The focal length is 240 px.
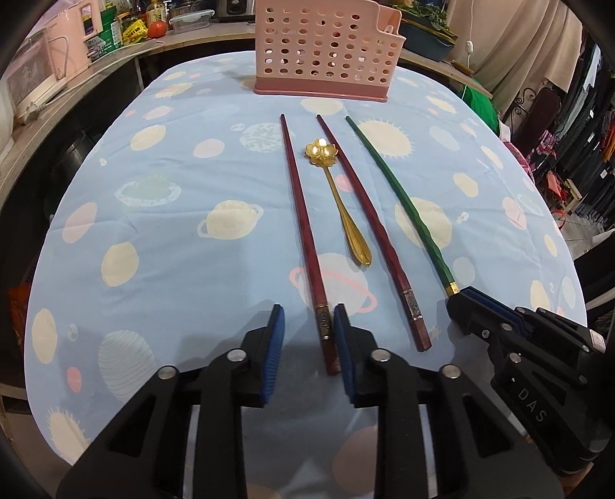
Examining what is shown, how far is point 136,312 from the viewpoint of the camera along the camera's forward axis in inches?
4.46

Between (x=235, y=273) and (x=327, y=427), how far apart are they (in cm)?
10.2

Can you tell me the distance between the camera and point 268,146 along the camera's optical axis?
0.194 meters

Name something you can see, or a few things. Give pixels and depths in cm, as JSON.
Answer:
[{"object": "red chopstick", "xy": [304, 227], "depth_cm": 15.4}]

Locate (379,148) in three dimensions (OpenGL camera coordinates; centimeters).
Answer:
(6.9, 9.8, -20.9)

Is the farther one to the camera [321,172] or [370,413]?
[321,172]

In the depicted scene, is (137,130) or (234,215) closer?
(234,215)

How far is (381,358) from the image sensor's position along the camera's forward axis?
74mm

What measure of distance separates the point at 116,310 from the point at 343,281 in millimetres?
148

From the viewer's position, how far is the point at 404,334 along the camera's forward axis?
4.98 inches

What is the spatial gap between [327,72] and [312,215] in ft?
0.685

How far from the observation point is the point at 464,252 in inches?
6.34

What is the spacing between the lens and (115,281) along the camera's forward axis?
0.119 metres

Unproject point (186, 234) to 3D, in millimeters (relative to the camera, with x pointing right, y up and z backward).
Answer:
(-81, 10, -143)

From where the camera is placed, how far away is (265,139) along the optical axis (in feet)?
0.649

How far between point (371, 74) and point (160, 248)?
0.304m

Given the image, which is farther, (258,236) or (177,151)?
(177,151)

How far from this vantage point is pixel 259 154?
0.613 feet
